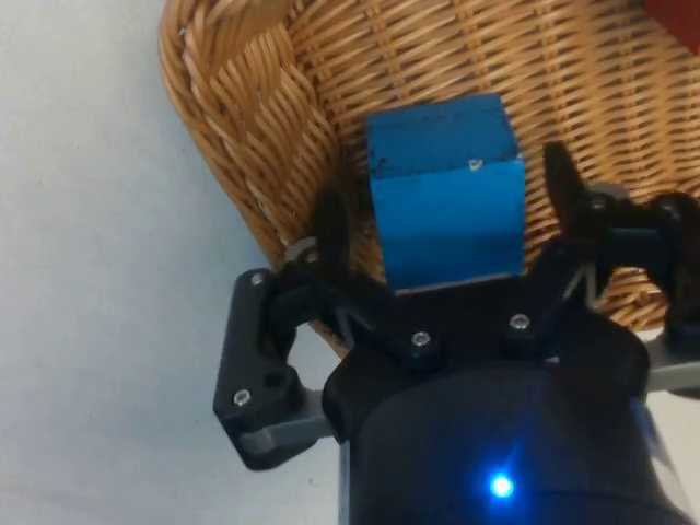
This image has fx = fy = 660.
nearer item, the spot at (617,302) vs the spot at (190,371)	the spot at (617,302)
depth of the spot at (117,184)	11.7 in
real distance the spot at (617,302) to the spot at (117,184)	8.6 in
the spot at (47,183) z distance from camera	11.6 in
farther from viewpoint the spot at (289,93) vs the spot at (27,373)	the spot at (27,373)
